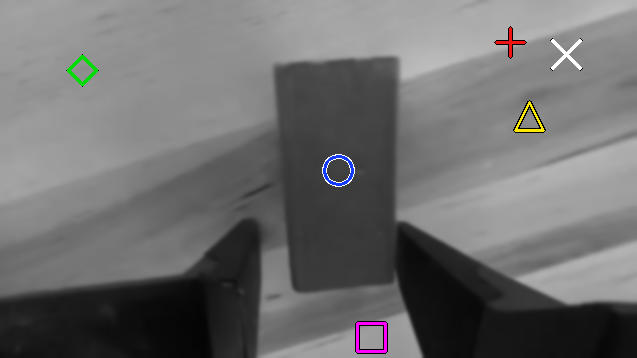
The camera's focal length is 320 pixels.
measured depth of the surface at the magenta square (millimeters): 133
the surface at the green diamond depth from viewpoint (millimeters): 93
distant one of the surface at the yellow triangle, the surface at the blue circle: surface at the yellow triangle
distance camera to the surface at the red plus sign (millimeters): 102
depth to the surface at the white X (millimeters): 105
